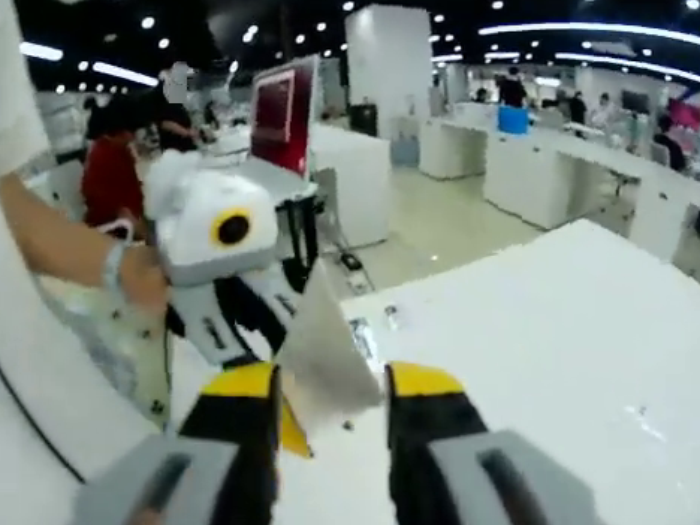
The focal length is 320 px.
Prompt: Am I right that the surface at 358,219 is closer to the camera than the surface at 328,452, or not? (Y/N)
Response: N.

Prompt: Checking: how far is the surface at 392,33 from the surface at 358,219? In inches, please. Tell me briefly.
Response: Looks like 131.6 in.

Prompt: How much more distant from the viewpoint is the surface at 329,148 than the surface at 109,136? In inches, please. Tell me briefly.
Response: Around 28.4 in deeper.

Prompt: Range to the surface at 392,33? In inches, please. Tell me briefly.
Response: Roughly 140.5 in.

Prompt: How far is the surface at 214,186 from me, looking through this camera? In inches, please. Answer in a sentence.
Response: I'd say 6.4 in.

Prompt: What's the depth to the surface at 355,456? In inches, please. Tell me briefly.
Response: Maybe 12.2 in.

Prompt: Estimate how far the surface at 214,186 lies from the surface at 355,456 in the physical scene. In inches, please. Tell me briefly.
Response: Straight line: 12.4 in.

